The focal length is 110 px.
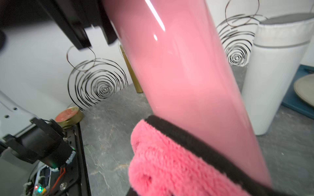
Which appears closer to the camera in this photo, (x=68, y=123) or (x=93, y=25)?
(x=93, y=25)

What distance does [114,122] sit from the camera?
1.429ft

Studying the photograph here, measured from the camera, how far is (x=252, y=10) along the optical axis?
1.440 feet

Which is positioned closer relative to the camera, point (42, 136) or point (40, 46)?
point (42, 136)

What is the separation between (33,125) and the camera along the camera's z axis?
0.257 meters

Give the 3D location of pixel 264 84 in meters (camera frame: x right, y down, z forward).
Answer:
(0.202, -0.022, 0.199)

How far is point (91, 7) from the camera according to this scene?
67 millimetres

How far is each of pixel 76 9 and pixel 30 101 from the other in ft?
2.159

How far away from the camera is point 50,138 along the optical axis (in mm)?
276

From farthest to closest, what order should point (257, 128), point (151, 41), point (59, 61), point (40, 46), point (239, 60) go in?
point (239, 60)
point (59, 61)
point (40, 46)
point (257, 128)
point (151, 41)

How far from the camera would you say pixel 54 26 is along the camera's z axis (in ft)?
1.503

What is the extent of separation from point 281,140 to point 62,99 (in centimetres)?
80.9

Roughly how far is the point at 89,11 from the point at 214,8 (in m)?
0.678

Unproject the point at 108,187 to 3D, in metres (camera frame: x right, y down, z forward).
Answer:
(-0.108, 0.199, 0.260)

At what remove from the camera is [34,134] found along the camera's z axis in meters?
0.255

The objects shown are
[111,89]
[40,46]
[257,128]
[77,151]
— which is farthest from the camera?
[111,89]

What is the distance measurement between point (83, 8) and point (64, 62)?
1.947ft

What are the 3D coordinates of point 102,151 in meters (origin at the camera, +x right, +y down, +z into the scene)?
(-0.160, 0.157, 0.345)

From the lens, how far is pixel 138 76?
8.6 cm

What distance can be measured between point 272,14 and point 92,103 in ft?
2.911

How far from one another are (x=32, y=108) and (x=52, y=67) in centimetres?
20.0

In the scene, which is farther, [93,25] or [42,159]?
[42,159]

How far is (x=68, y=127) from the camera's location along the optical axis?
1.541ft
